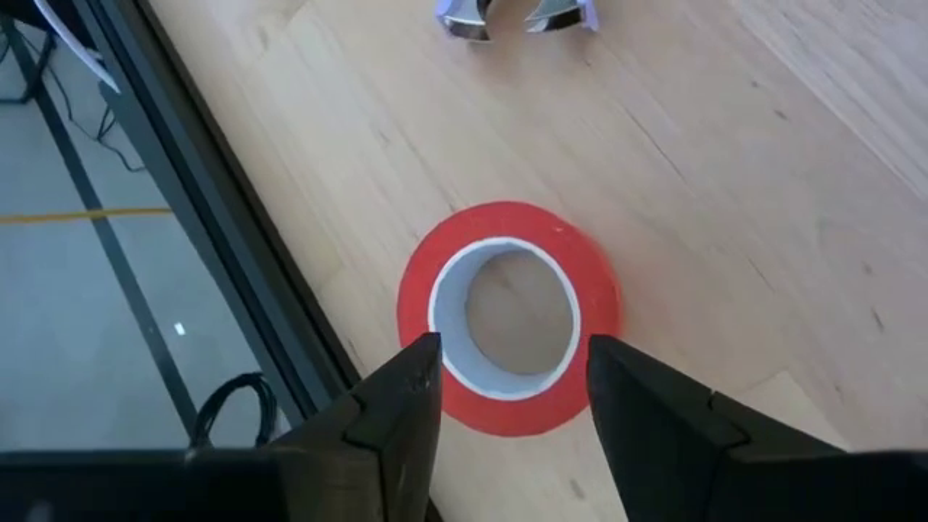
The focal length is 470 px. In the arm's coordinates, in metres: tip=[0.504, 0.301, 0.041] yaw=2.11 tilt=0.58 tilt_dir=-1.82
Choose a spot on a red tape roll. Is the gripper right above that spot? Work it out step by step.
Red tape roll: pixel (508, 318)
Spot straight below the gripper: (549, 335)
Gap right in the picture ~ -0.013 m
Gap up in the picture ~ 0.005 m
Picture right, in the arm's axes = (cos(yaw), sin(yaw)) = (cos(2.11), sin(2.11)) = (-0.513, 0.858)
Picture up, in the arm's axes = (-sin(yaw), cos(yaw)) = (-0.858, -0.513)
Move = gap right * picture right + gap up * picture up = -0.013 * (-0.513, 0.858) + 0.005 * (-0.858, -0.513) = (0.002, -0.014) m
Goal = tip + move = (0.504, 0.301) + (0.002, -0.014) = (0.506, 0.287) m
Distance to move = sqrt(0.002**2 + (-0.014)**2) = 0.014 m
Lined up (within 0.02 m)? 0.014 < 0.02, so yes
